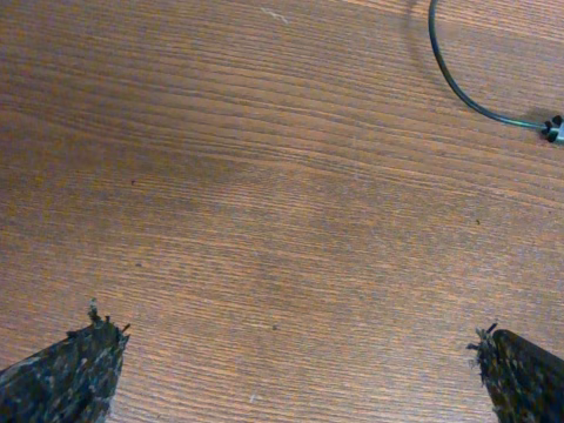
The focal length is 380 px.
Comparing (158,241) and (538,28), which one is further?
(538,28)

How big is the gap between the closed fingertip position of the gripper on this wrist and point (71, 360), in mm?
51

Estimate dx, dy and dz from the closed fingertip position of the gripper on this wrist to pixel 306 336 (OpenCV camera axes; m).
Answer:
(0.006, 0.027, 0.090)

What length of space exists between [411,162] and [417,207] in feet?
0.08

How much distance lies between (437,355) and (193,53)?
206mm

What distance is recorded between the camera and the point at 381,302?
18.8 centimetres

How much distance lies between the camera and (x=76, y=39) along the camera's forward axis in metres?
0.22

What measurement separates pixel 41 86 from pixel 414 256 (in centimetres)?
21.7

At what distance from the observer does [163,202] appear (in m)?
0.20

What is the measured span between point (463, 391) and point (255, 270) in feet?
0.39

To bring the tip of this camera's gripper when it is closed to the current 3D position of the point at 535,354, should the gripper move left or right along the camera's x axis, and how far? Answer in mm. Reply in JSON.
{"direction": "right", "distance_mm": 46}

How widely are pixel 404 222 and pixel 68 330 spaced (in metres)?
0.17

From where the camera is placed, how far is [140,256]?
193mm

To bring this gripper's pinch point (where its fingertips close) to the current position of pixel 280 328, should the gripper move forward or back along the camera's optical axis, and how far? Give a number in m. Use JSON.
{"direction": "forward", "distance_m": 0.091}

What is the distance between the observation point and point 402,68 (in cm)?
21.4

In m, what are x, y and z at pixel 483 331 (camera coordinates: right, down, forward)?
(0.102, 0.061, 0.185)

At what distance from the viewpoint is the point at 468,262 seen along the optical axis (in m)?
0.19

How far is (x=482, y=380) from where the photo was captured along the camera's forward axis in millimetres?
180

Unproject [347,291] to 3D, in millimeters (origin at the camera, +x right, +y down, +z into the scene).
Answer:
(33, 40, 189)

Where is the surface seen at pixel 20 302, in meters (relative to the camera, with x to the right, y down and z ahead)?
(-0.124, 0.043, 0.189)

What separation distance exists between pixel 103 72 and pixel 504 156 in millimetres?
225

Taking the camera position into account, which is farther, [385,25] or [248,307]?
[385,25]

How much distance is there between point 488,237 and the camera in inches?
7.65

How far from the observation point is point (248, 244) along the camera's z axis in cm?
19.4

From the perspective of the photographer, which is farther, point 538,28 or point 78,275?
point 538,28
